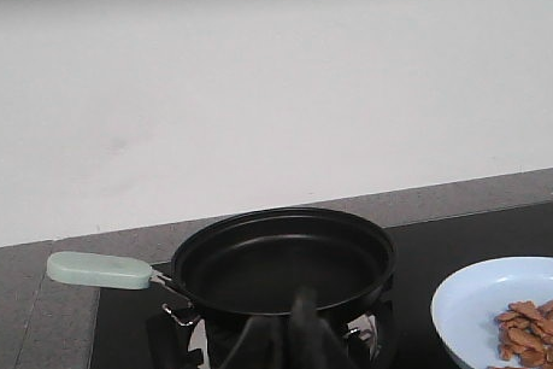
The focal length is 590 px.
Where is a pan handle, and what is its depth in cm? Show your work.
Position in the image: (100, 270)
Opposite edges: (47, 262), (174, 283)
Size in pixels = √((174 - 47)² + (283 - 262)²) = 129 px
Physical size ≈ 8.3 cm
Depth = focal length × physical size / size in pixels = 590 × 8.3 / 129 = 38.0 cm
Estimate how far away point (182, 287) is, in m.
0.40
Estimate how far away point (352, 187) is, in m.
0.74
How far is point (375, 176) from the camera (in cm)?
74.3
